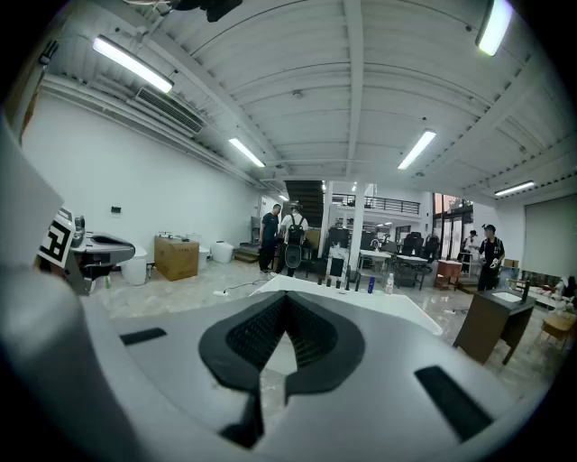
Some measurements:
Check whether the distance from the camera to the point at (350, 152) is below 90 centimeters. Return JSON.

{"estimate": false}

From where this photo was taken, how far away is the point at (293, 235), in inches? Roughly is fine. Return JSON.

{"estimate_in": 102}

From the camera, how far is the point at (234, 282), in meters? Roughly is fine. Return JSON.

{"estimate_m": 2.26}

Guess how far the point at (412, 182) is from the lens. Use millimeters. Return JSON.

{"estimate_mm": 2663}

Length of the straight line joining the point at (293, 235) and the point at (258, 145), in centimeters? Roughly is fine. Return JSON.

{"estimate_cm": 201}

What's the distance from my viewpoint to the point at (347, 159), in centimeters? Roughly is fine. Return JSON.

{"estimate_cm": 242}

